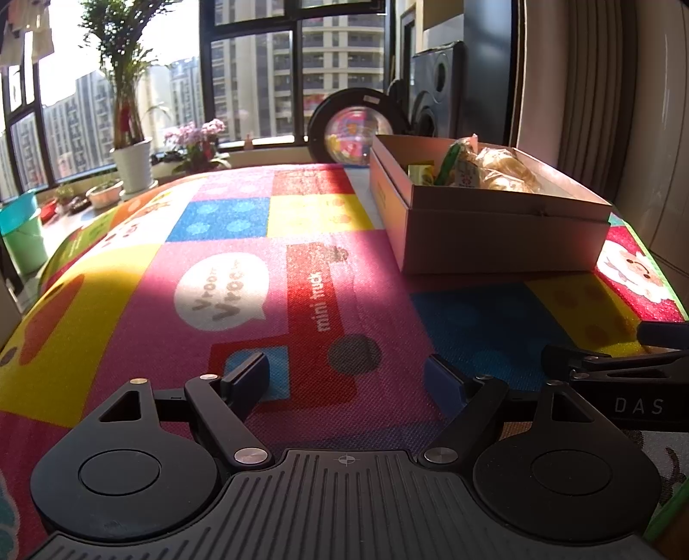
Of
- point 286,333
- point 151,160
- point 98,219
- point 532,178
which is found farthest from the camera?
point 151,160

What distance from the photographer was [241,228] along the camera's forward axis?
288mm

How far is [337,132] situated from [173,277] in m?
1.425

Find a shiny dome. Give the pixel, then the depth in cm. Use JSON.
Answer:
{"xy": [355, 132], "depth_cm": 144.3}

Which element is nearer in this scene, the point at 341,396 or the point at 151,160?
the point at 341,396

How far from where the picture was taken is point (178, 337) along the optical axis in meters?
0.174

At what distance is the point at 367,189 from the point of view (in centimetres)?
37.1

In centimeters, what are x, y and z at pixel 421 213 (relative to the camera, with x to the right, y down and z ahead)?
(4.9, -4.6, 20.6)

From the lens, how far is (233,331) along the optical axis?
18.1cm

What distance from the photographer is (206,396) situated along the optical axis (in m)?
0.082

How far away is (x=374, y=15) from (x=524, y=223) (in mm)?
2428

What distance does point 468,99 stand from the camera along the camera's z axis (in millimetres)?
788

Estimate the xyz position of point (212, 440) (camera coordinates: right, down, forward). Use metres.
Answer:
(-0.032, 0.037, 0.067)

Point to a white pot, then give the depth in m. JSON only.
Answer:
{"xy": [131, 166], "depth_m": 1.789}

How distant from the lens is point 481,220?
0.205 m

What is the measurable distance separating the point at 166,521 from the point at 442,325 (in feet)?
0.577

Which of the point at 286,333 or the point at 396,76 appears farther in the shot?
the point at 396,76

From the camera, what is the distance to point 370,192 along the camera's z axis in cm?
36.3

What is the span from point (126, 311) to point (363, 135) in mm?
1485
